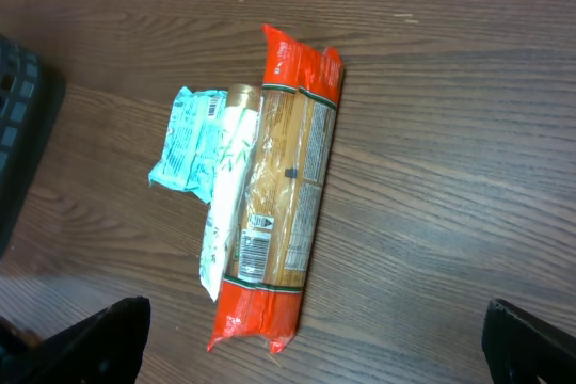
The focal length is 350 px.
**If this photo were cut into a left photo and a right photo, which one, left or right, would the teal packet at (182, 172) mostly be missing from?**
Right

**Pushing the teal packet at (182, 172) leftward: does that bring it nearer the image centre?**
No

